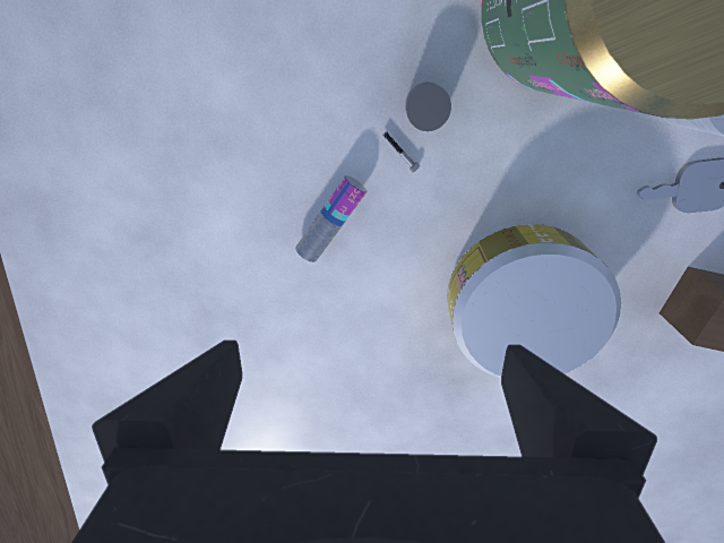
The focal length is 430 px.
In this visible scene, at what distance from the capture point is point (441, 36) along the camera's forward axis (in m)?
0.20

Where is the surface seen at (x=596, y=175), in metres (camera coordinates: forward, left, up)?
(0.220, -0.121, 0.049)

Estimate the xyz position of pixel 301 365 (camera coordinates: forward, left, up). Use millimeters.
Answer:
(287, 41, -63)

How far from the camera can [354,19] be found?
196 millimetres

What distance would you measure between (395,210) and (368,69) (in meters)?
0.07

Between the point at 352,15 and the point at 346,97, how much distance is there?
0.116ft

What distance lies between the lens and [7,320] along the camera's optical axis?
1.45 metres

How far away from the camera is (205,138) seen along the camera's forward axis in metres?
0.22

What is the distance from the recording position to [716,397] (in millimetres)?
277

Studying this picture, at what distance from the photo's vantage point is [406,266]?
0.25 metres

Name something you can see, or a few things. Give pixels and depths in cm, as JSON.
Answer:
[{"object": "battery", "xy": [330, 218], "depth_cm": 22.4}, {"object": "cap", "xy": [428, 106], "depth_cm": 19.5}, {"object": "can", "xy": [532, 299], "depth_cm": 21.5}, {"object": "key", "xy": [692, 187], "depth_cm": 21.6}, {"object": "bolt", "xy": [402, 153], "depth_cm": 21.7}, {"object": "cube", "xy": [698, 308], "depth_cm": 22.6}]

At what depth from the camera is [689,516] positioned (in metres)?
0.33

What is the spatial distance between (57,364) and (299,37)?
0.27 meters

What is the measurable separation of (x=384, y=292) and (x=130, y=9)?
0.19 meters

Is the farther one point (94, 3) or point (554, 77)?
point (94, 3)

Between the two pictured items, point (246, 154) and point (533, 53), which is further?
point (246, 154)

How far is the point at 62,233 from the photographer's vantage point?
0.833ft
